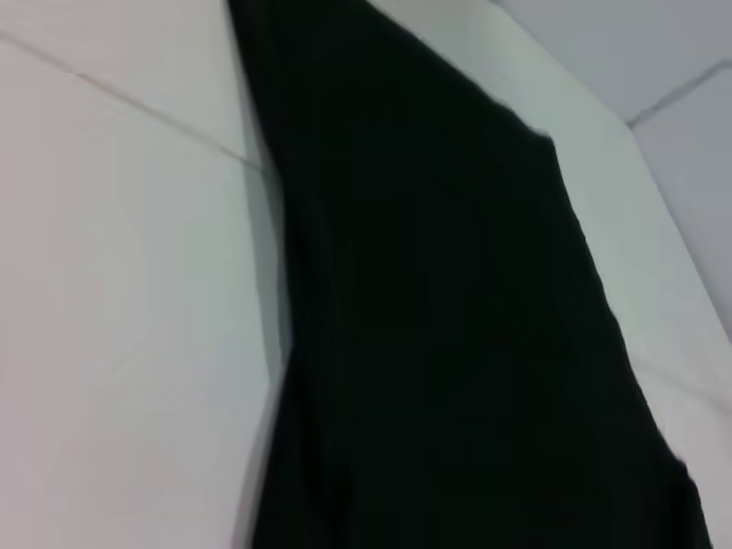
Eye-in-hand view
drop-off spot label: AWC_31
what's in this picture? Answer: a piece of black fabric is lying on a pale tiled surface with thin seams between the tiles.
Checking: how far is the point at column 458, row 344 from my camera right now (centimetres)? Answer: The distance between the lens and the point at column 458, row 344 is 44.0cm.
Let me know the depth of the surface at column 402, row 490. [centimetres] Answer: The distance from the camera to the surface at column 402, row 490 is 34.1cm.
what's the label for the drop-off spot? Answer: the drop-off spot is labelled AWC_31.
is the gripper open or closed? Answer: can't tell, no gripper clearly in view
